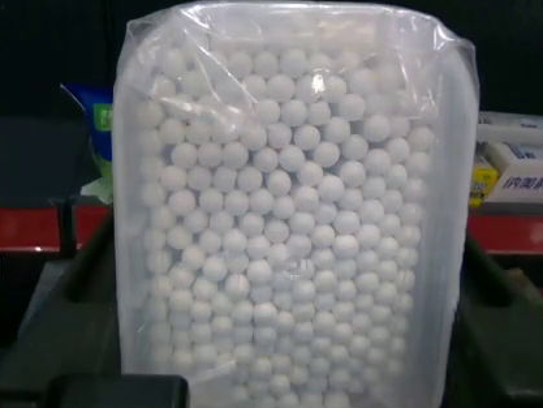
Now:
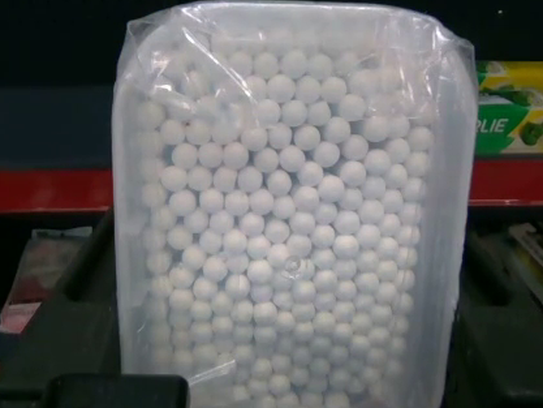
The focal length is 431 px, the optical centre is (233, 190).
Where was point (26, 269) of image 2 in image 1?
out of view
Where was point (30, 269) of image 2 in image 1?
out of view
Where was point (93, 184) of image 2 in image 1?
out of view
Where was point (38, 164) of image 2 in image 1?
out of view
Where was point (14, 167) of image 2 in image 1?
out of view
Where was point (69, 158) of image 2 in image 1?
out of view
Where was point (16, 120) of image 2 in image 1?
out of view
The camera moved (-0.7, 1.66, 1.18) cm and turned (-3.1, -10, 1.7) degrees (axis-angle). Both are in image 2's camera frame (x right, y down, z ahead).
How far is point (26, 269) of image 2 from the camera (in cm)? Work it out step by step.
In image 1: out of view, so can't triangulate
Depth ≈ 77.9 cm
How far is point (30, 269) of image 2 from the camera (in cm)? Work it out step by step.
In image 1: out of view, so can't triangulate
Depth ≈ 78.0 cm
